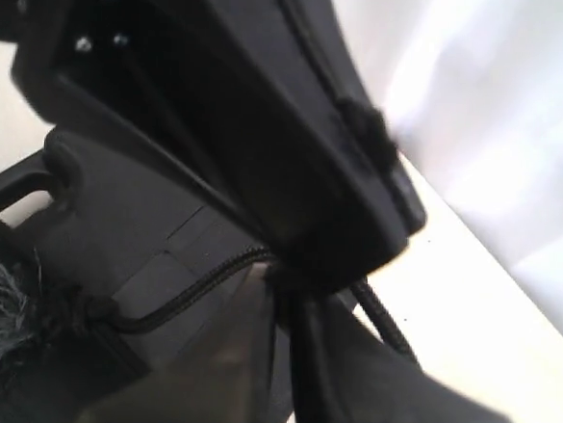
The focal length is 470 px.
Distance from the point at (x=121, y=201) to the point at (x=21, y=349) (centimetres)?

9.9 centimetres.

From where this photo was taken, how far away is the point at (x=214, y=343) (centimetres)?

7.8 centimetres.

Compute the depth of the point at (x=439, y=404) in camera coordinates. [centimetres]

6.1 centimetres.

Who's farther from the camera here, the point at (x=439, y=224) or the point at (x=21, y=349)?

The point at (x=439, y=224).

From the camera's viewpoint, is the point at (x=6, y=79) closer in than the point at (x=327, y=319)? Answer yes or no.

No.

